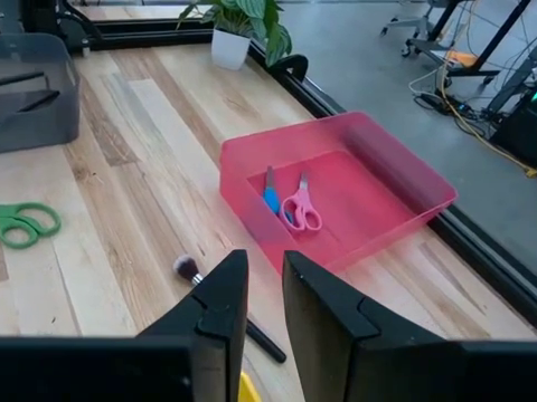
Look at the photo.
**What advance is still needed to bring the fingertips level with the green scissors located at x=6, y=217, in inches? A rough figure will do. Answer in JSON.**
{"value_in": 10}

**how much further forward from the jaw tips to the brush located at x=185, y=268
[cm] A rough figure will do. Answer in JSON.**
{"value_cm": 22}

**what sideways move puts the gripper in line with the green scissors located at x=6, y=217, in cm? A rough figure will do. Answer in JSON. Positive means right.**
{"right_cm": -24}

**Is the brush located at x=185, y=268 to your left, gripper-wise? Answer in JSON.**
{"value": true}

